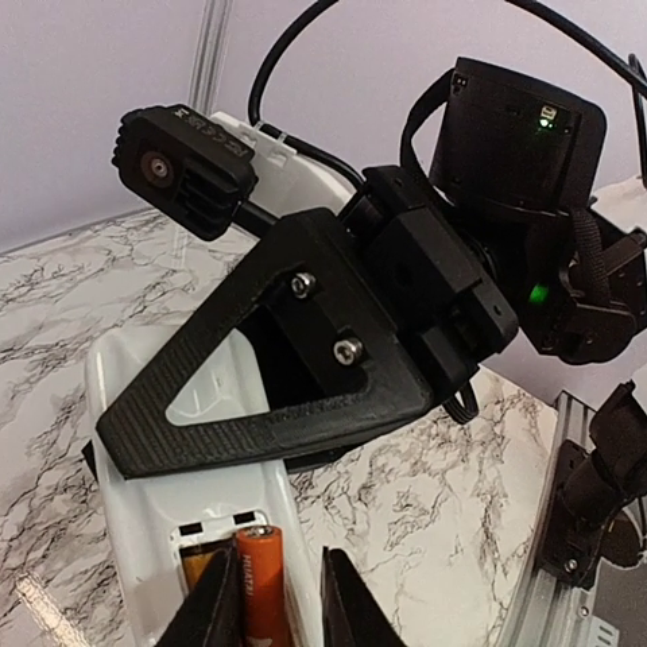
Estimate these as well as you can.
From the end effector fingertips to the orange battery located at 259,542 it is 0.009 m.
